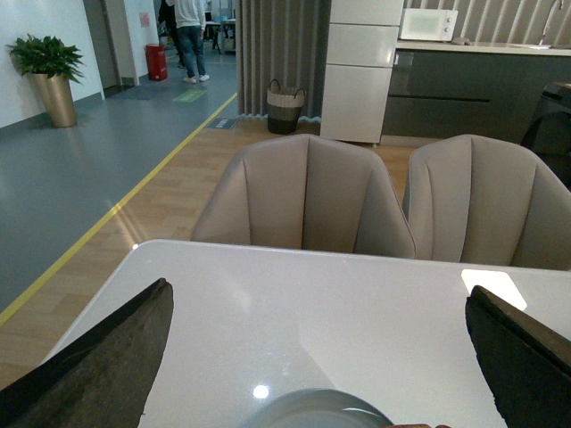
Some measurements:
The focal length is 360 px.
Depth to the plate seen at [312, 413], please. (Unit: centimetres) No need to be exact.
roughly 43cm
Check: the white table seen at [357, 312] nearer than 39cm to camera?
no
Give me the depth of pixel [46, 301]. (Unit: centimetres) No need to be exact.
roughly 156cm
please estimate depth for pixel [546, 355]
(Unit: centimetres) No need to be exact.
roughly 7cm
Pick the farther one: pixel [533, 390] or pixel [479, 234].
pixel [479, 234]
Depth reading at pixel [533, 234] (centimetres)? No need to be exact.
roughly 85cm
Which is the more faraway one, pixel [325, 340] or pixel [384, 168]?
pixel [384, 168]
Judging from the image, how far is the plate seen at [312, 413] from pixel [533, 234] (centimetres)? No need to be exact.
roughly 74cm
